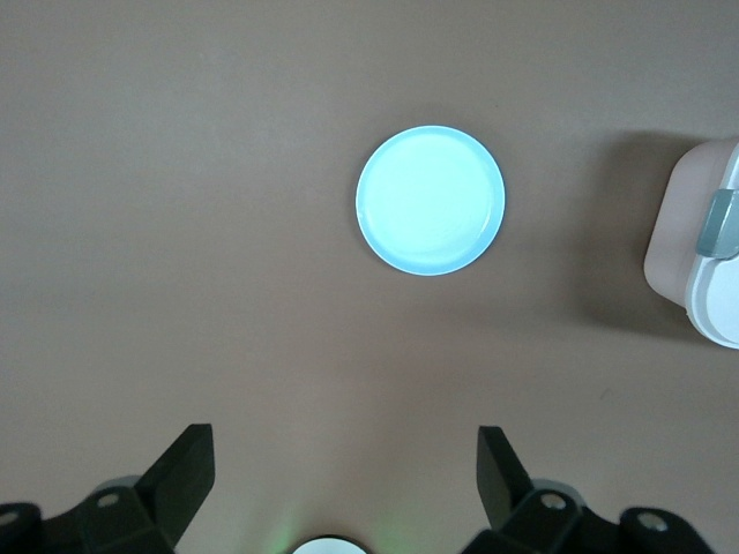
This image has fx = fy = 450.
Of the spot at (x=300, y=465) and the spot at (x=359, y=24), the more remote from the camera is the spot at (x=300, y=465).
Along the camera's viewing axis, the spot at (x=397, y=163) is 55.9 cm out.
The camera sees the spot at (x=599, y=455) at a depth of 64.5 cm.
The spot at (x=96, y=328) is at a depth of 63.1 cm.
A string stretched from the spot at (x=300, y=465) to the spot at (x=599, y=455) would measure 43.9 cm.
